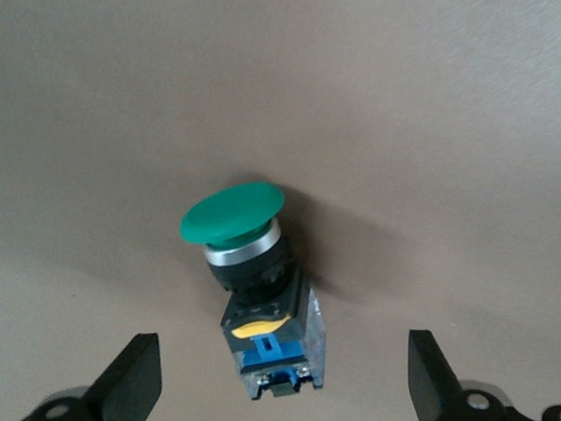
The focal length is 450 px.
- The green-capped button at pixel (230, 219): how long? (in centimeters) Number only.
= 4
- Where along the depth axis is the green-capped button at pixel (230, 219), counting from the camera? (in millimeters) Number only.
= 154
